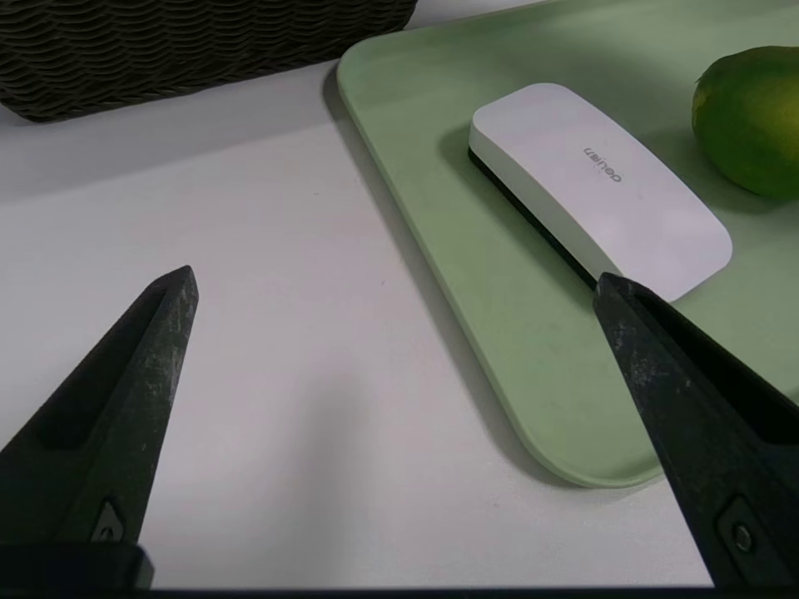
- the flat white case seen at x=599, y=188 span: 127 millimeters.
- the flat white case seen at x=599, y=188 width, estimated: 62 millimeters.
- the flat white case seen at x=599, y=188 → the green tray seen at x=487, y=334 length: 82 millimeters.
